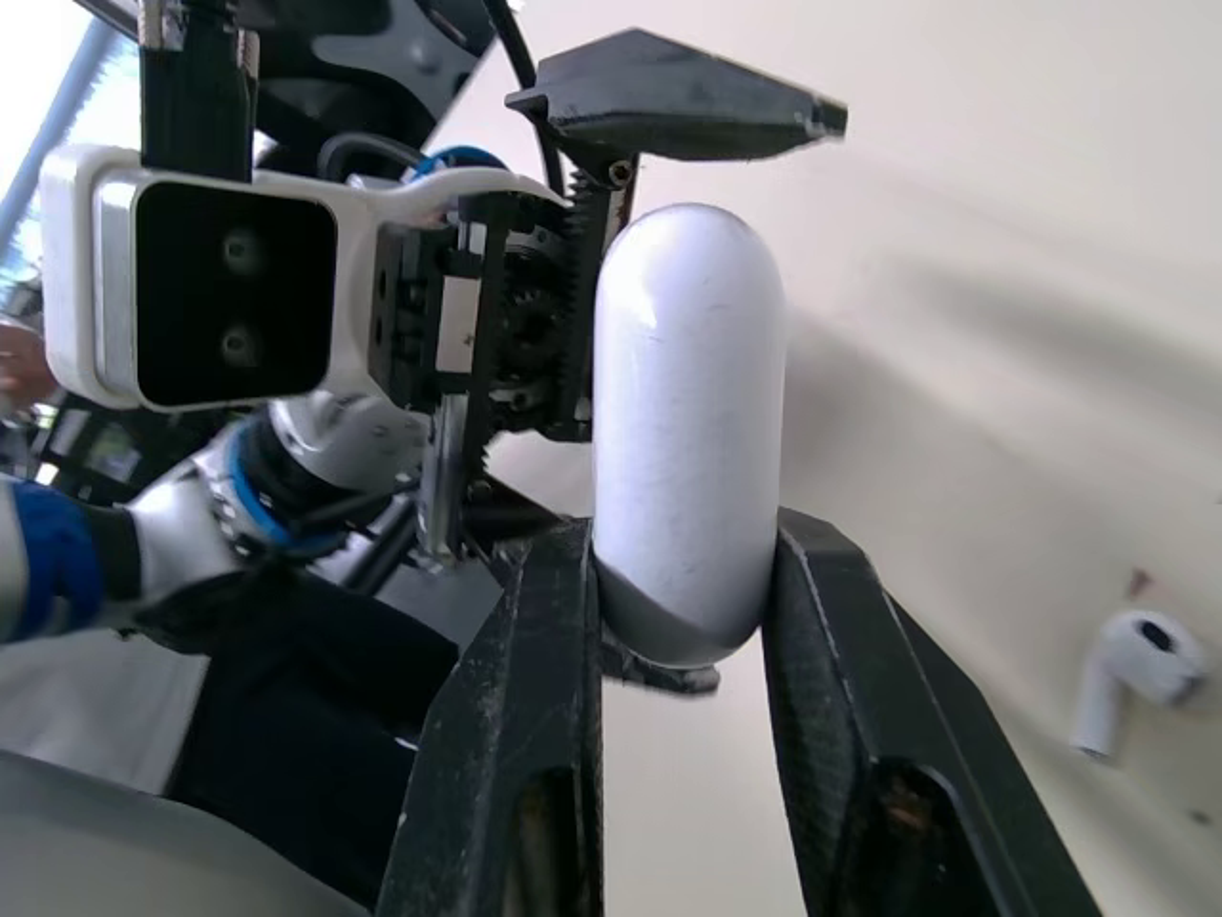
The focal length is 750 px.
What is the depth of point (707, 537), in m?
0.08
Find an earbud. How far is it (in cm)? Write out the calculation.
Location: (1142, 650)
Edges: (1076, 730), (1181, 625)
Size in pixels = sqrt((1181 - 1076)**2 + (730 - 625)**2) = 148 px
Actual size ~ 2.9 cm
Distance = focal length * actual size / size in pixels = 750 * 2.9 / 148 = 14.7 cm
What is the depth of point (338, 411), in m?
0.27
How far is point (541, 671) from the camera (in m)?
0.07
